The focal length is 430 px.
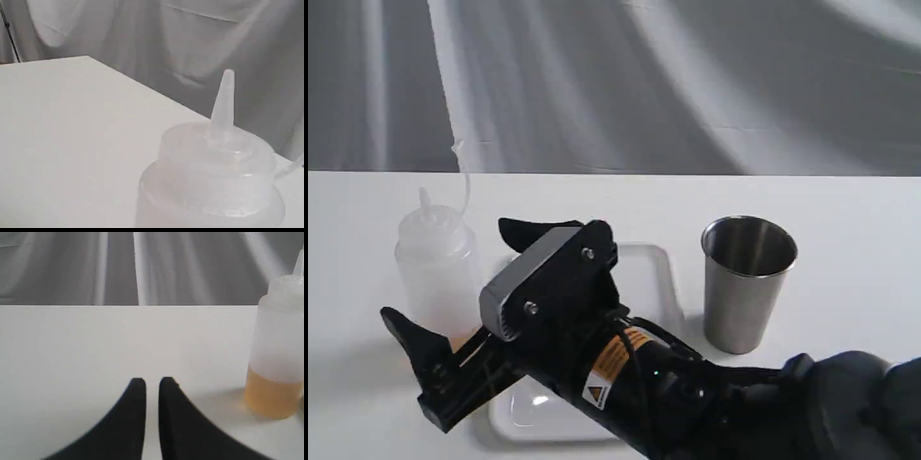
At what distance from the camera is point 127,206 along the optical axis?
1.485 ft

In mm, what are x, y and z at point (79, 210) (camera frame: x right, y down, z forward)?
(-73, 97, 429)

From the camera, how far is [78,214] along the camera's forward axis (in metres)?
0.424

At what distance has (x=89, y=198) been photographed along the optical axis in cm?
45.3

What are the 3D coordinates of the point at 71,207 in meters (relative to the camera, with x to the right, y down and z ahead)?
(-0.082, 0.095, 0.434)

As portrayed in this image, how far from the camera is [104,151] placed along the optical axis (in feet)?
1.825

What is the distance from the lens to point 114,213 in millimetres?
436

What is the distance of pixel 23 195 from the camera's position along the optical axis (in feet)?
1.438

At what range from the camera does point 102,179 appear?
1.614 feet

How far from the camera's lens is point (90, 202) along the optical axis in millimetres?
446

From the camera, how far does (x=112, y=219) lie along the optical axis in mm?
427
